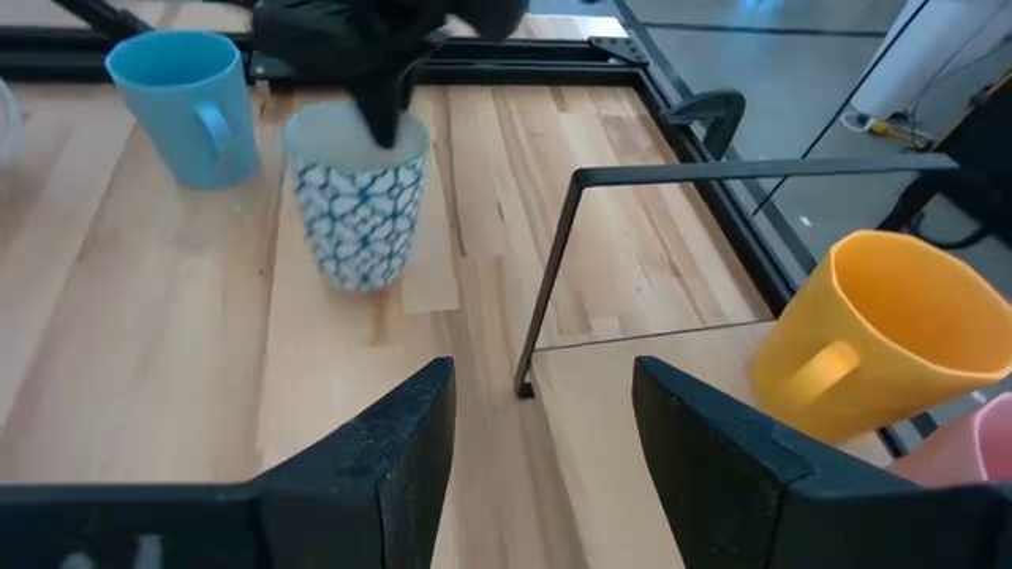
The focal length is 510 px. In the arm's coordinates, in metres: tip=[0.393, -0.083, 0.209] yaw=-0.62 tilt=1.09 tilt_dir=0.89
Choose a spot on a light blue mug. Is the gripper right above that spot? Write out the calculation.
Light blue mug: at (174, 68)
Spot straight below the gripper: below the image
Offset right in the image ≈ -0.264 m
Offset up in the image ≈ 0.344 m
Image right, in the arm's axes = (cos(yaw), sin(yaw)) = (cos(-0.62), sin(-0.62)) = (0.814, -0.581)
Image up, in the arm's axes = (-sin(yaw), cos(yaw)) = (0.581, 0.814)
Move = offset right · image right + offset up · image up = -0.264 · (0.814, -0.581) + 0.344 · (0.581, 0.814) = (-0.015, 0.433) m
Goal = tip + move = (0.393, -0.083) + (-0.015, 0.433) = (0.378, 0.350) m
Distance to move = √((-0.015)² + 0.433²) = 0.433 m
Lined up (within 0.02 m)? 0.433 ≥ 0.02, so no
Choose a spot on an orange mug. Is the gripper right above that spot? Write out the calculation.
Orange mug: at (845, 372)
Spot straight below the gripper: below the image
Offset right in the image ≈ 0.156 m
Offset up in the image ≈ 0.066 m
Image right, in the arm's axes = (cos(yaw), sin(yaw)) = (cos(-0.62), sin(-0.62)) = (0.814, -0.581)
Image up, in the arm's axes = (-sin(yaw), cos(yaw)) = (0.581, 0.814)
Move = offset right · image right + offset up · image up = 0.156 · (0.814, -0.581) + 0.066 · (0.581, 0.814) = (0.165, -0.037) m
Goal = tip + move = (0.393, -0.083) + (0.165, -0.037) = (0.558, -0.120) m
Distance to move = √(0.165² + (-0.037)²) = 0.169 m
Lined up (within 0.02 m)? 0.169 ≥ 0.02, so no
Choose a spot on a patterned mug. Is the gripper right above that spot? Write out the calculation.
Patterned mug: at (359, 180)
Spot straight below the gripper: below the image
Offset right in the image ≈ -0.081 m
Offset up in the image ≈ 0.173 m
Image right, in the arm's axes = (cos(yaw), sin(yaw)) = (cos(-0.62), sin(-0.62)) = (0.814, -0.581)
Image up, in the arm's axes = (-sin(yaw), cos(yaw)) = (0.581, 0.814)
Move = offset right · image right + offset up · image up = -0.081 · (0.814, -0.581) + 0.173 · (0.581, 0.814) = (0.035, 0.188) m
Goal = tip + move = (0.393, -0.083) + (0.035, 0.188) = (0.428, 0.105) m
Distance to move = √(0.035² + 0.188²) = 0.191 m
Lined up (within 0.02 m)? 0.191 ≥ 0.02, so no
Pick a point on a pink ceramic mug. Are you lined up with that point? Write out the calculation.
Pink ceramic mug: at (965, 455)
Spot straight below the gripper: below the image
Offset right in the image ≈ 0.179 m
Offset up in the image ≈ 0.023 m
Image right, in the arm's axes = (cos(yaw), sin(yaw)) = (cos(-0.62), sin(-0.62)) = (0.814, -0.581)
Image up, in the arm's axes = (-sin(yaw), cos(yaw)) = (0.581, 0.814)
Move = offset right · image right + offset up · image up = 0.179 · (0.814, -0.581) + 0.023 · (0.581, 0.814) = (0.159, -0.085) m
Goal = tip + move = (0.393, -0.083) + (0.159, -0.085) = (0.552, -0.168) m
Distance to move = √(0.159² + (-0.085)²) = 0.180 m
Lined up (within 0.02 m)? 0.180 ≥ 0.02, so no
